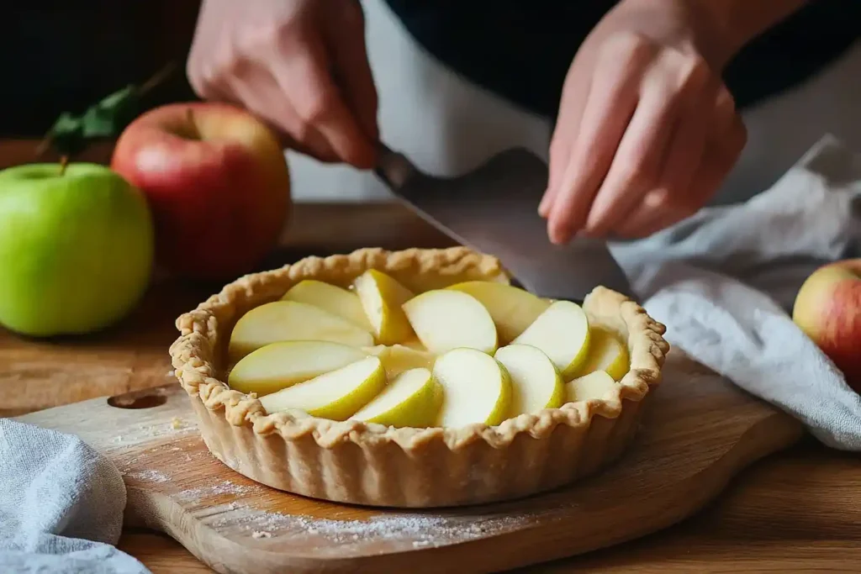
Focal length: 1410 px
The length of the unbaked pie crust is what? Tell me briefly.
It comes to about 18.0 cm.
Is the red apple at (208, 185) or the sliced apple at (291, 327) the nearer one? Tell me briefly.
The closer one is the sliced apple.
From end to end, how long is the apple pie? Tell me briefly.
close to 20.1 cm
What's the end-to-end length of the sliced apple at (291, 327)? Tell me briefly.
6.1 cm end to end.
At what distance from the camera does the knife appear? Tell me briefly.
Depth: 75.2 cm.
